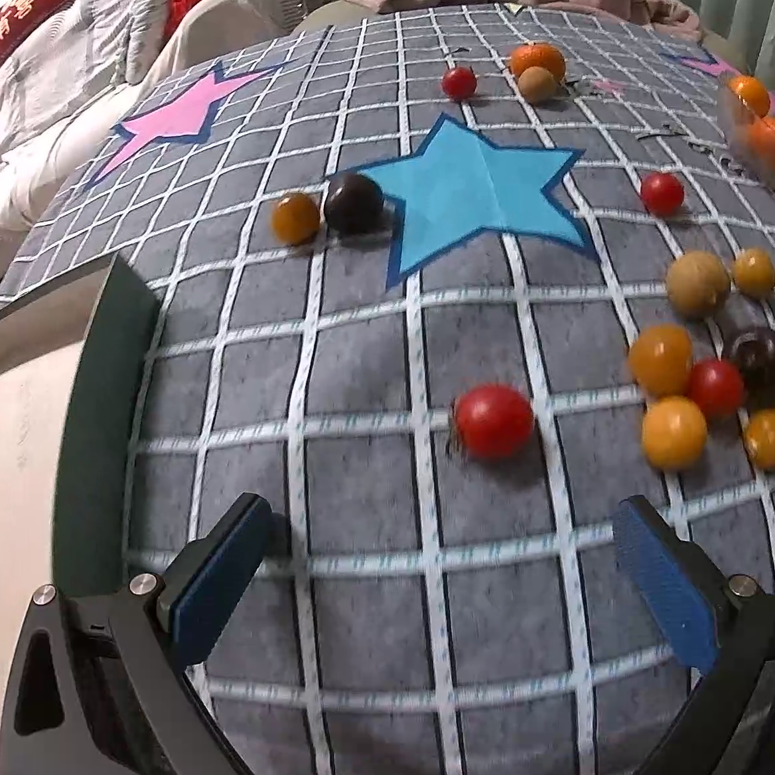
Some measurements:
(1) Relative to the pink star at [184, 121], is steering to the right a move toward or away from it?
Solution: away from
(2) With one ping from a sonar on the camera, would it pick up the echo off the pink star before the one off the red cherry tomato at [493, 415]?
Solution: no
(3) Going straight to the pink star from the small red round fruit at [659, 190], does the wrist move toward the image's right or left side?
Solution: left
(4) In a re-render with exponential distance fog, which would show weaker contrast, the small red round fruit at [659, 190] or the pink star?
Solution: the pink star
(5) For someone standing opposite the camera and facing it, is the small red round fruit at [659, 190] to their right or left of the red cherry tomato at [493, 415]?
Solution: left
